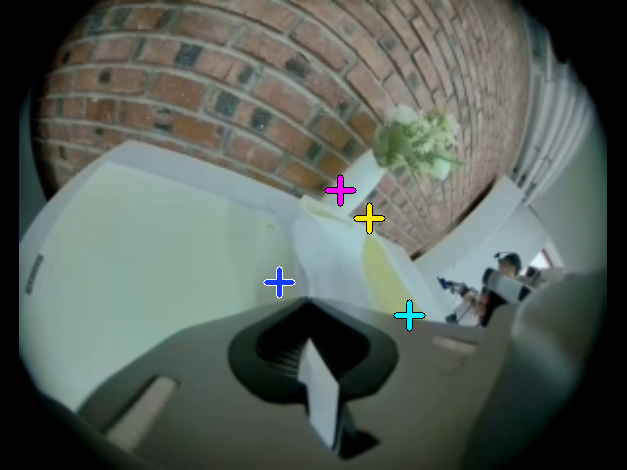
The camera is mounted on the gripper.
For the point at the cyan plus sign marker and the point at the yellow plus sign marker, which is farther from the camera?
The point at the yellow plus sign marker is the farther one.
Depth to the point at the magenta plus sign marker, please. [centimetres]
27.6 cm.
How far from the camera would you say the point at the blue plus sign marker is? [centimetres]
The depth is 15.8 cm.
